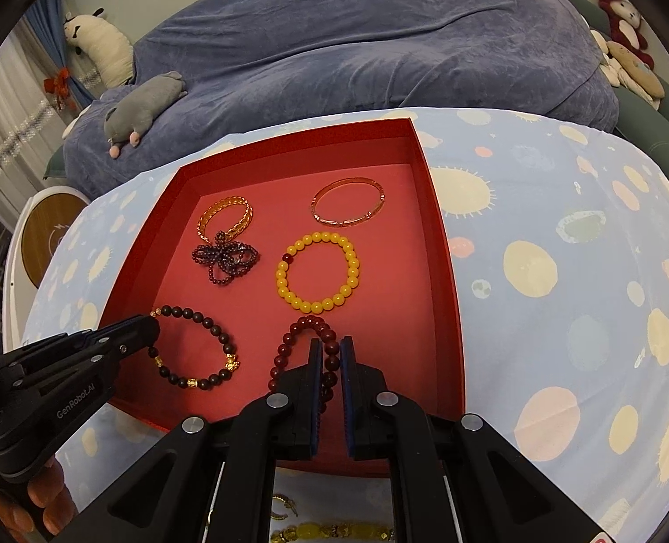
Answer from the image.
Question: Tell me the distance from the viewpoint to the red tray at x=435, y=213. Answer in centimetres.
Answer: About 14.1 centimetres

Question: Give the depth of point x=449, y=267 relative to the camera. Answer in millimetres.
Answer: About 117 millimetres

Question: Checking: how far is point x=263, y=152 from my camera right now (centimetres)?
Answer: About 23.6 centimetres

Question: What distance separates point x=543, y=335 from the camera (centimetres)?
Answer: About 13.1 centimetres

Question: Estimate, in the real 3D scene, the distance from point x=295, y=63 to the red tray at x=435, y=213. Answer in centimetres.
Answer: About 86.0 centimetres

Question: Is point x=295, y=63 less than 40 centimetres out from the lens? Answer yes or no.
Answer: No

